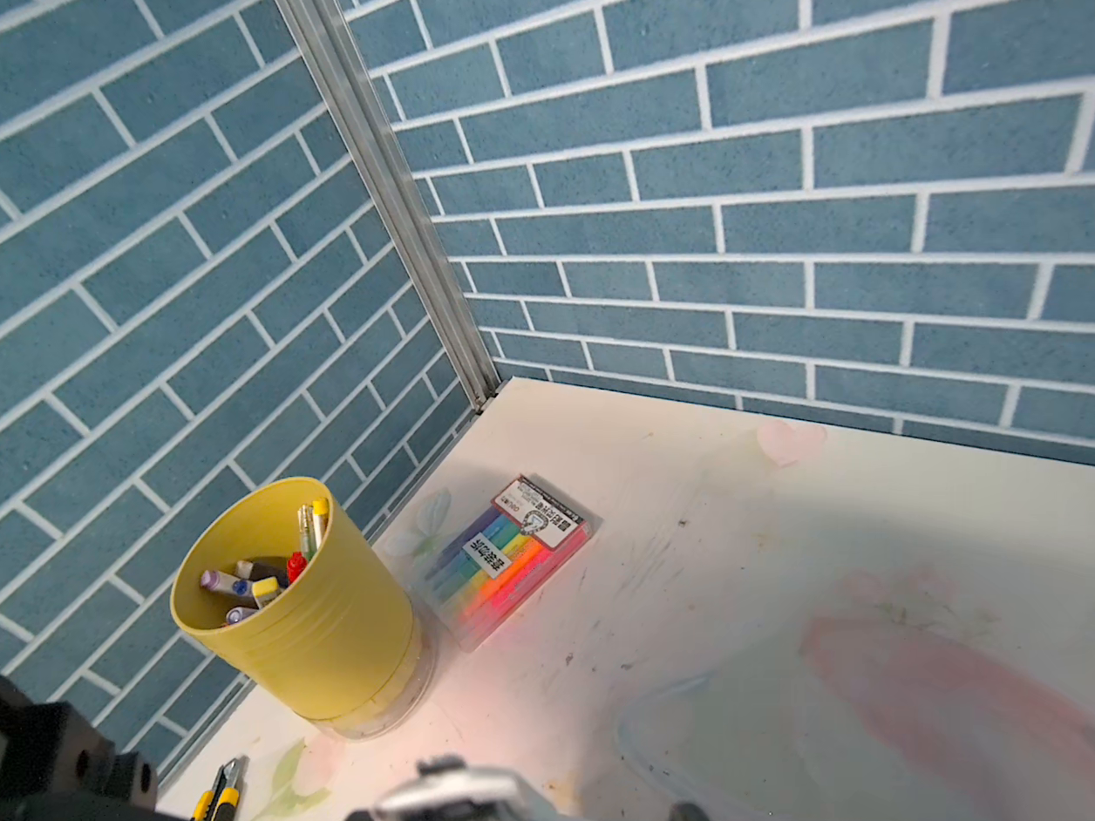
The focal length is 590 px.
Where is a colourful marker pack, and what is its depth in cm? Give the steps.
Pixel: (485, 572)
Edge pixels: (439, 616), (560, 500)
Span in pixels = sqrt((560 - 439)^2 + (616 - 500)^2) = 168 px
True span: about 14.1 cm
Depth = focal length * true span / span in pixels = 590 * 14.1 / 168 = 49.5 cm
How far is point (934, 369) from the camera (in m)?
0.42
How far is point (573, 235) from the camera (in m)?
0.52
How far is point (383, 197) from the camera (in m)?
0.58
